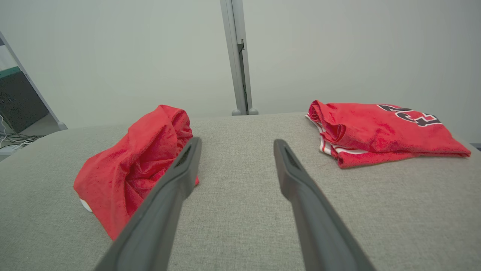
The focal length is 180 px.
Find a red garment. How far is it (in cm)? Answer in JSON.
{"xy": [119, 175], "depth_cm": 20.1}
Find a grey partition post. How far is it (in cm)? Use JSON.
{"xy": [239, 75], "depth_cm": 67.7}
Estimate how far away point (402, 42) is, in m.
0.530
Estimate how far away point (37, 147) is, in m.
0.474
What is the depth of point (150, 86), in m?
0.752
